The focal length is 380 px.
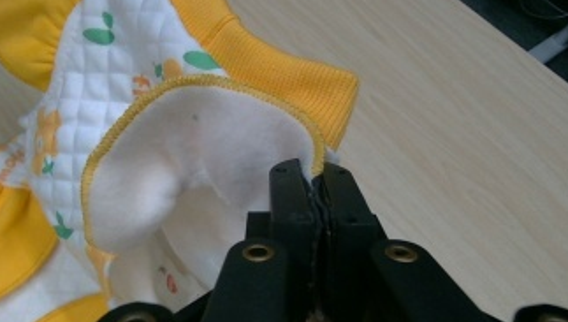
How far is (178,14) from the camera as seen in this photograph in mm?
131

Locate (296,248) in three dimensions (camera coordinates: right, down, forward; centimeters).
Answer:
(0.2, 1.8, 7.7)

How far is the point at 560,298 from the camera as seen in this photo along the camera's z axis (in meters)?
0.24

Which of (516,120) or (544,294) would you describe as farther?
(516,120)

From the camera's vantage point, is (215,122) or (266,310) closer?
(266,310)

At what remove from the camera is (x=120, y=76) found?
0.15 metres

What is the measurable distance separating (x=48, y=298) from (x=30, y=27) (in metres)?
0.13

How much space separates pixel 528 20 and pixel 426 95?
150.8 centimetres

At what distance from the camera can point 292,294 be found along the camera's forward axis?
78mm

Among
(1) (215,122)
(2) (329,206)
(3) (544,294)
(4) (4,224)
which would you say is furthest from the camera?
(3) (544,294)

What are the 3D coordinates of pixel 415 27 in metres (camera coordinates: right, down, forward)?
(0.119, -0.121, 0.350)

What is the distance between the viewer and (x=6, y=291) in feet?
0.60

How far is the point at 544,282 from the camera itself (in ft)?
0.81

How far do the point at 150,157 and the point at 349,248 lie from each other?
65 millimetres

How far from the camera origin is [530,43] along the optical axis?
1419mm

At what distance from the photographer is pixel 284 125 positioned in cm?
9.7

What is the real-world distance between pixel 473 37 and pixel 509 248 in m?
0.20

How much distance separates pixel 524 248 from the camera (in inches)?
10.09

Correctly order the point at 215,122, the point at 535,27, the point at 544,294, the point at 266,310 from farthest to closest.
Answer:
the point at 535,27 → the point at 544,294 → the point at 215,122 → the point at 266,310

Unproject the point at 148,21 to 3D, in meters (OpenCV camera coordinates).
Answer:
(-0.046, -0.047, 0.130)

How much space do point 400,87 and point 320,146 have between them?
0.23 meters

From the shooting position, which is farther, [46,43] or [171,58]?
[46,43]

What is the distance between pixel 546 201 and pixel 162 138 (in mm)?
284
